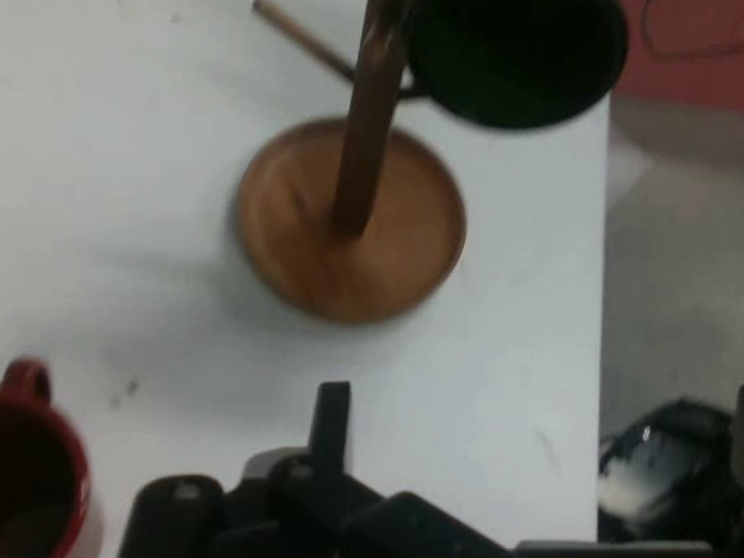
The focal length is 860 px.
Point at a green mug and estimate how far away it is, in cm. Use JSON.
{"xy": [518, 32], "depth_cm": 42.1}
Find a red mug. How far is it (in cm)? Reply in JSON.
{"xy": [19, 516], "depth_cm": 45.6}
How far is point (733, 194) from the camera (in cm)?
140.4
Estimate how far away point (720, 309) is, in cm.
128.5
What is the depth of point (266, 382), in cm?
51.5
